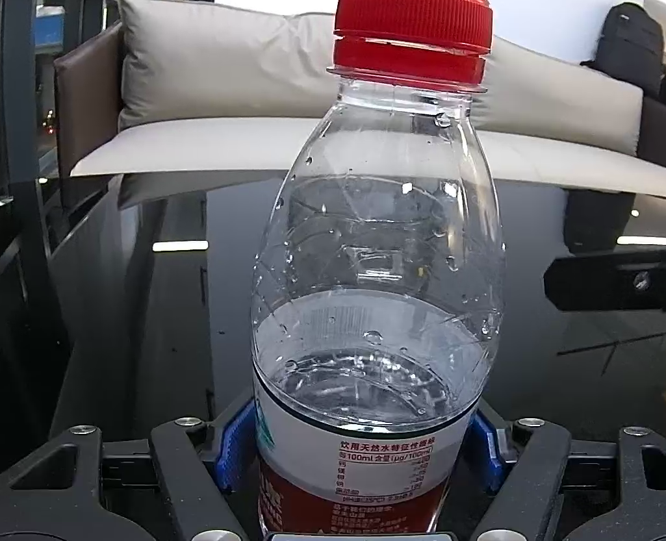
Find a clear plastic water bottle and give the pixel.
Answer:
(377,247)

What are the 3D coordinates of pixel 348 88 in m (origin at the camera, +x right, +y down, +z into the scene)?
(0.003, -0.037, 0.094)

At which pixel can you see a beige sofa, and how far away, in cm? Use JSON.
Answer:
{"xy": [254, 103], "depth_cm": 124.4}

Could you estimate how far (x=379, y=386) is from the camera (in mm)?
94

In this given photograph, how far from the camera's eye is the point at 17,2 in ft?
4.628

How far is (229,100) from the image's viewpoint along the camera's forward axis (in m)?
1.224

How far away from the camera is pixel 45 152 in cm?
188.0

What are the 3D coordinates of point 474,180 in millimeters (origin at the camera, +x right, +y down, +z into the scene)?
(28, -18, 93)

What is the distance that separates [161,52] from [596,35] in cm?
150.2

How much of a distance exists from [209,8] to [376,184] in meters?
1.336

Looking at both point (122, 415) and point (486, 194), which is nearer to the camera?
point (486, 194)

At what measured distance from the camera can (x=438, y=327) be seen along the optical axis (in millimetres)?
92

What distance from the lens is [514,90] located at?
52.90 inches

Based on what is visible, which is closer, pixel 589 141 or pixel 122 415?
pixel 122 415

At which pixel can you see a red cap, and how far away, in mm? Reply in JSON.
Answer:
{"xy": [414, 23], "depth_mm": 79}

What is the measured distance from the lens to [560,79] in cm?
133.7

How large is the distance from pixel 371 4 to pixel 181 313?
0.251 metres

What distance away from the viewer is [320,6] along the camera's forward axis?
1.334 meters

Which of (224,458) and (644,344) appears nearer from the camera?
(224,458)

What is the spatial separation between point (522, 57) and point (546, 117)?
0.679 feet
